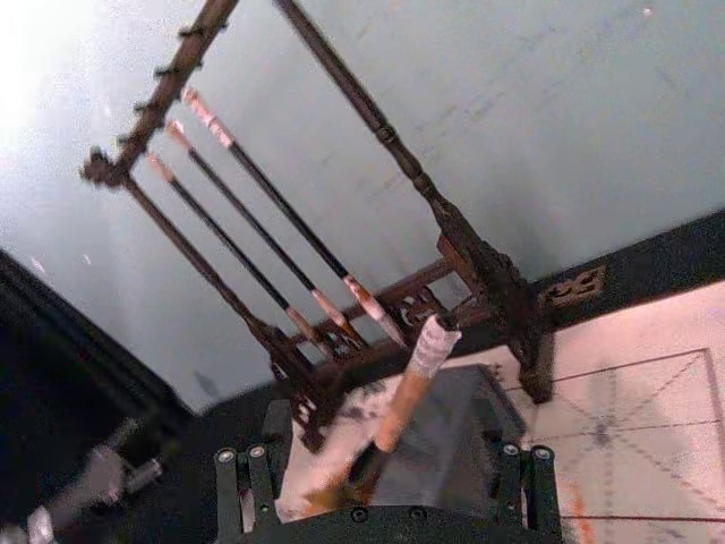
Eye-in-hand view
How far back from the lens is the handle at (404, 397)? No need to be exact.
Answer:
22 cm
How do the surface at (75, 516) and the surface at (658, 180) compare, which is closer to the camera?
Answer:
The surface at (658, 180)
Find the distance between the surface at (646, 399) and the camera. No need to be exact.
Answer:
25 cm
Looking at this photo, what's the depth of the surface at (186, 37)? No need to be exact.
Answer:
29 cm
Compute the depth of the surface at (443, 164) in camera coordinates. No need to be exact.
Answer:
41 cm
